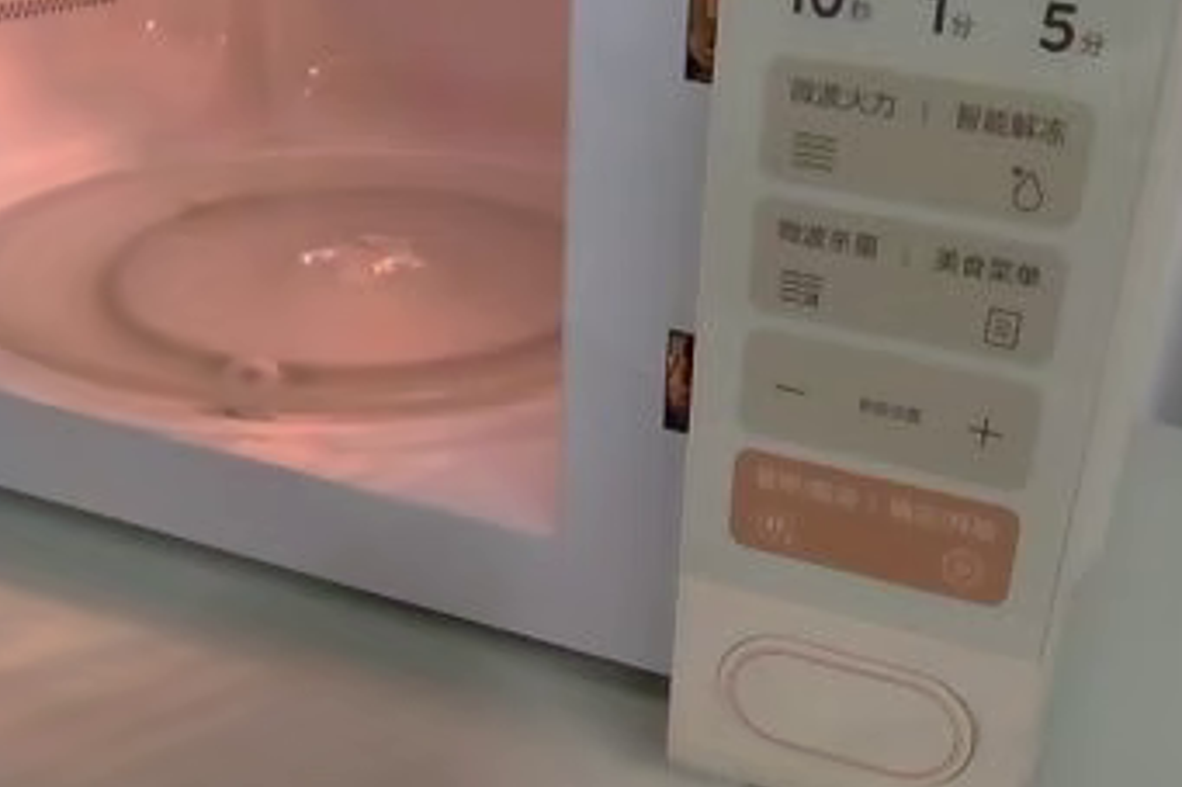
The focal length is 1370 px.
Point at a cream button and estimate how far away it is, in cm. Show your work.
Position in the image: (847, 705)
Edge pixels: (717, 677), (973, 741)
Span in pixels = √((973 − 717)² + (741 − 677)²) = 264 px
Real span ≈ 5.7 cm
Depth = focal length × real span ÷ span in pixels = 1370 × 5.7 ÷ 264 = 29.6 cm
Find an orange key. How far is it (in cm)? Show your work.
Position in the image: (878, 528)
Edge pixels: (731, 495), (1012, 559)
Span in pixels = √((1012 − 731)² + (559 − 495)²) = 288 px
Real span ≈ 5.8 cm
Depth = focal length × real span ÷ span in pixels = 1370 × 5.8 ÷ 288 = 27.6 cm
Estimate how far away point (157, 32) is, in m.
0.547
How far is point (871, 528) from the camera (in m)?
0.272
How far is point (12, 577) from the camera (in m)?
0.375
